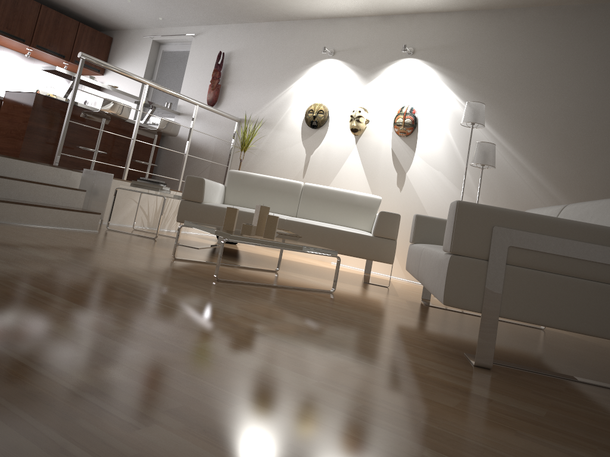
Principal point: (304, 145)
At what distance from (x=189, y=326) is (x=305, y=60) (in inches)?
194

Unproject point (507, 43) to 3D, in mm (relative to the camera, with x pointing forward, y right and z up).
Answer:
(5071, 1972, 993)

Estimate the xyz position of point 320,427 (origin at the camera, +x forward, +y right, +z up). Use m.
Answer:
(1.04, 0.03, -0.56)

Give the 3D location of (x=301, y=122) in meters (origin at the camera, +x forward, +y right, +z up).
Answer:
(6.13, -0.04, 0.27)

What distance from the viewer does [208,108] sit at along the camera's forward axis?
20.1 feet

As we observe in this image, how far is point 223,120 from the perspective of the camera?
678cm

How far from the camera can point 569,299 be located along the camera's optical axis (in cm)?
185

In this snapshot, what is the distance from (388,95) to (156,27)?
13.3 feet

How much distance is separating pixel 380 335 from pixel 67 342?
124cm

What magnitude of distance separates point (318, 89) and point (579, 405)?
4.79 m

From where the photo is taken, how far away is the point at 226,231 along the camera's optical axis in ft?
9.62

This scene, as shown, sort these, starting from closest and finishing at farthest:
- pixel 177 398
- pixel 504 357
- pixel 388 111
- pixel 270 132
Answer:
pixel 177 398 → pixel 504 357 → pixel 388 111 → pixel 270 132

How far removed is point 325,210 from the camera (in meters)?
4.72

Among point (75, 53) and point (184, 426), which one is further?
point (75, 53)

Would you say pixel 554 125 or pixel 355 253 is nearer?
pixel 355 253

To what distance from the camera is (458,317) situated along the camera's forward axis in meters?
3.11

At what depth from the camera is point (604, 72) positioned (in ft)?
15.0

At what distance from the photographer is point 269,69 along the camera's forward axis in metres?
6.56

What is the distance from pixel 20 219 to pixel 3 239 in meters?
0.90

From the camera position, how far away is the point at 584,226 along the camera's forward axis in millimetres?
1891

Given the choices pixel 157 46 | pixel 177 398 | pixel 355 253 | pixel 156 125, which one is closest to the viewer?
pixel 177 398

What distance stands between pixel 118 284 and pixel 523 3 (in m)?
4.48
